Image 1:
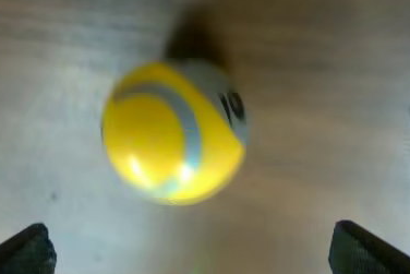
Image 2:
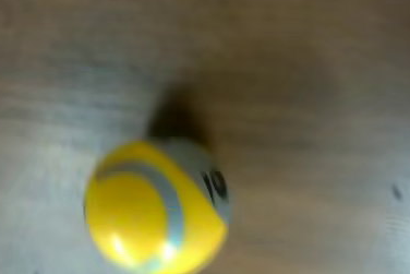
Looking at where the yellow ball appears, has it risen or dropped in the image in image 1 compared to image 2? Risen.
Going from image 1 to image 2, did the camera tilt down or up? Up.
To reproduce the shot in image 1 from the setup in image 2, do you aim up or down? Down.
